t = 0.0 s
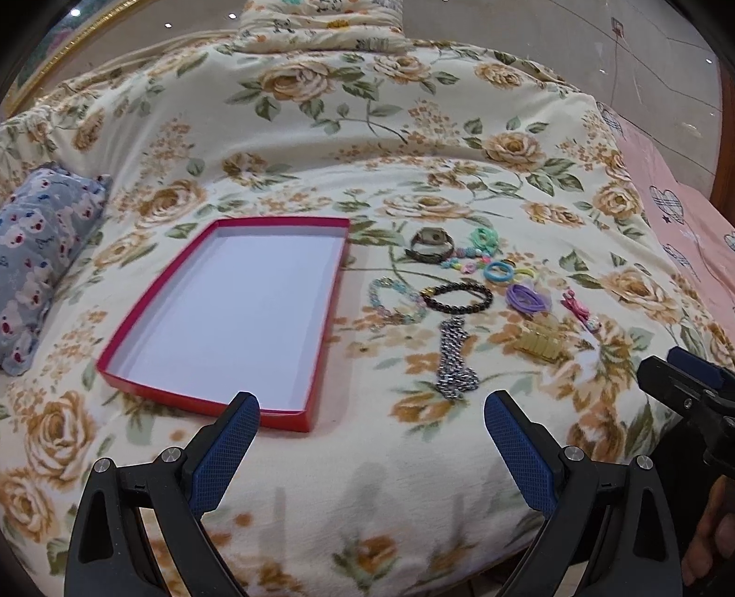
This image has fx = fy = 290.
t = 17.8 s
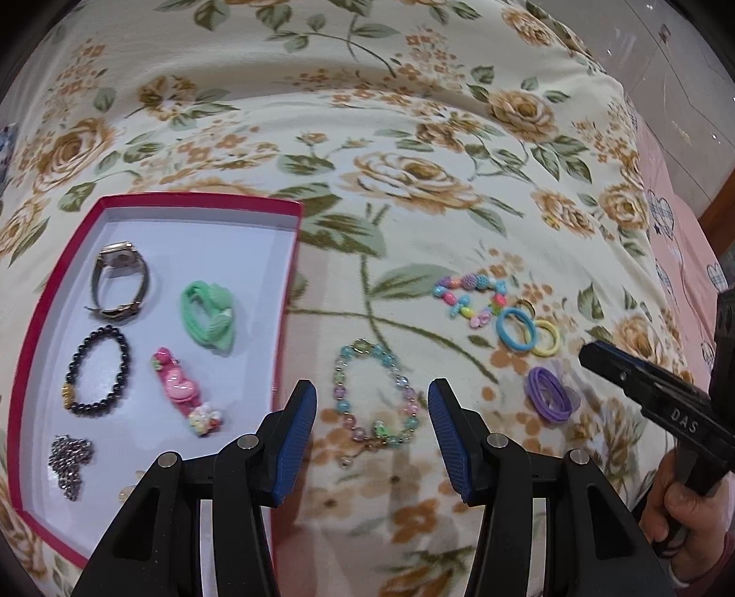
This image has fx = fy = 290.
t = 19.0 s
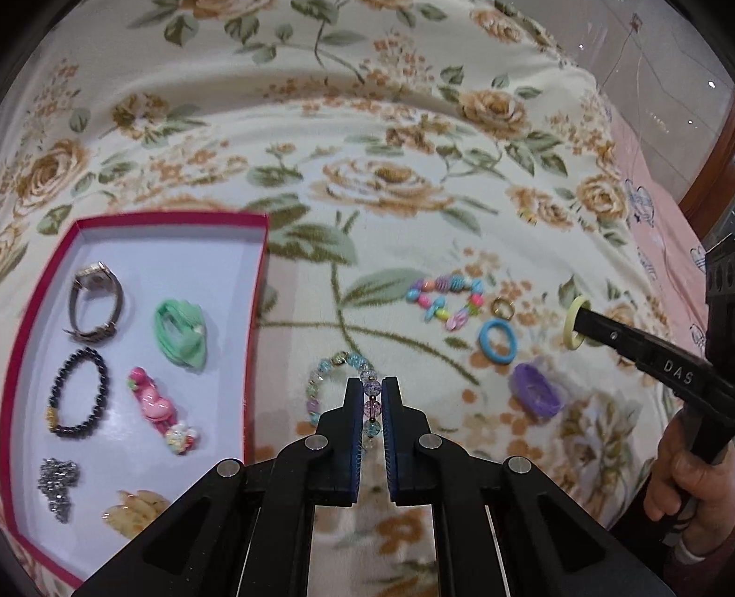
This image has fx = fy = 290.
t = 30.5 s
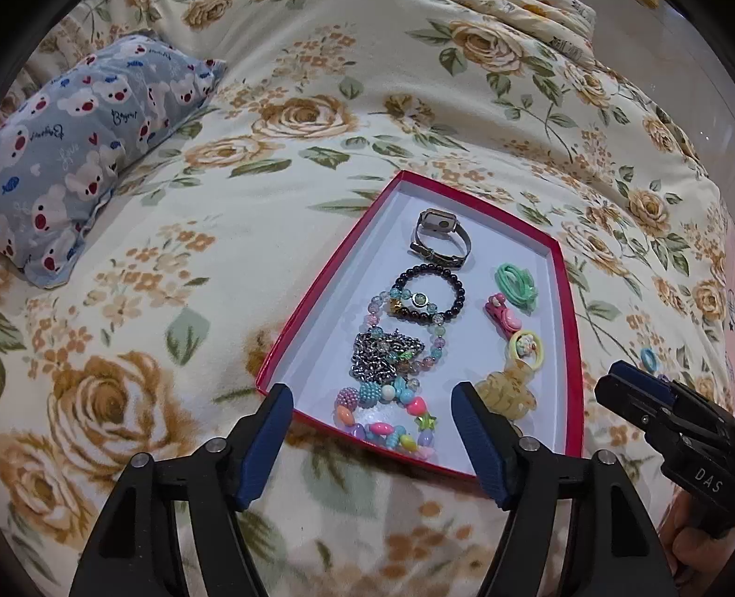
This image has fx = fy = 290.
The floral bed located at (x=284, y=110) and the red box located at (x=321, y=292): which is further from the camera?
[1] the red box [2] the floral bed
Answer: 2
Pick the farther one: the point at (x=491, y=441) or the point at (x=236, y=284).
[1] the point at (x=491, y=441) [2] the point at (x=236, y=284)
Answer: 2
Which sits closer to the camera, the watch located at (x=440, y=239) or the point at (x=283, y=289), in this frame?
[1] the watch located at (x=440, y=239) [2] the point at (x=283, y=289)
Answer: 2
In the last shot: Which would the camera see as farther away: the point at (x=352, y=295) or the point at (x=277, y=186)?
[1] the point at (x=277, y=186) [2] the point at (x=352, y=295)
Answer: 1
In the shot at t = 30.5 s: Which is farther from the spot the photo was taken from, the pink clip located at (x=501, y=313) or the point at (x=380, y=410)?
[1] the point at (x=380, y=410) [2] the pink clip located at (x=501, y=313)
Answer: 2
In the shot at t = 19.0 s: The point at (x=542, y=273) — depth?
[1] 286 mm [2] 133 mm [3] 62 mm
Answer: 1
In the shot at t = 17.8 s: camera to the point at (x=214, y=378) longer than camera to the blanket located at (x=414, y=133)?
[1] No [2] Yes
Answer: 1
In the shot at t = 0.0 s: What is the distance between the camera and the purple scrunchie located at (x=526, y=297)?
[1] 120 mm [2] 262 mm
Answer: 2
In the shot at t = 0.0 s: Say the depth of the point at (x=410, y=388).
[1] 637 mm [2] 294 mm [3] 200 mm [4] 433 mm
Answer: 3
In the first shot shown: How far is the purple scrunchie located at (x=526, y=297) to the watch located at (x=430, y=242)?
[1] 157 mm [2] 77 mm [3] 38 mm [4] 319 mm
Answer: 1
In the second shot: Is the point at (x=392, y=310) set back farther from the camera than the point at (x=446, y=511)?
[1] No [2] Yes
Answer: 2
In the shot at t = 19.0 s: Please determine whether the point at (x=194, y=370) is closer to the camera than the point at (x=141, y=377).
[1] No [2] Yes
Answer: 1
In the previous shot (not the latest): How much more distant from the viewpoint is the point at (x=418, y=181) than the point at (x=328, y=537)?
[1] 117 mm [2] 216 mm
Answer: 2
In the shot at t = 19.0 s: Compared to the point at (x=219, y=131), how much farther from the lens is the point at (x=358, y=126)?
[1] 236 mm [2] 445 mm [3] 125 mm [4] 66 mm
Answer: 4
